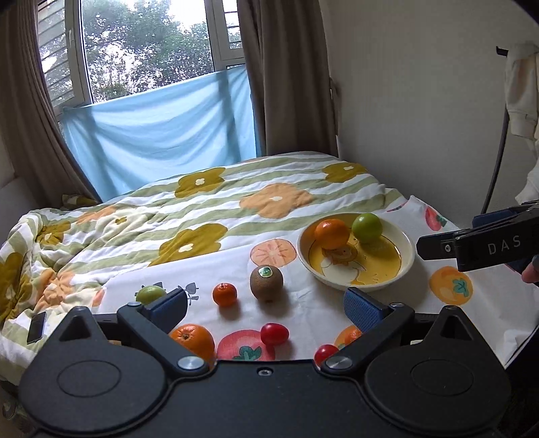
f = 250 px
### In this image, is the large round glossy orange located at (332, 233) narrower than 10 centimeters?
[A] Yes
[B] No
A

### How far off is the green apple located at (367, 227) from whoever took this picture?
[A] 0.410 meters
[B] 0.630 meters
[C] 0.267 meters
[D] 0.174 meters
A

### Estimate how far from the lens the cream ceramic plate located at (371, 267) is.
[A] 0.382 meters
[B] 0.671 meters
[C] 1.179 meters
A

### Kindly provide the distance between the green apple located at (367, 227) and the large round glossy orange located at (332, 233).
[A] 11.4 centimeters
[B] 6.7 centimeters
B

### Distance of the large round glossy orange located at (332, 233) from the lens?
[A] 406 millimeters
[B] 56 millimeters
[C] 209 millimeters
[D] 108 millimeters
A

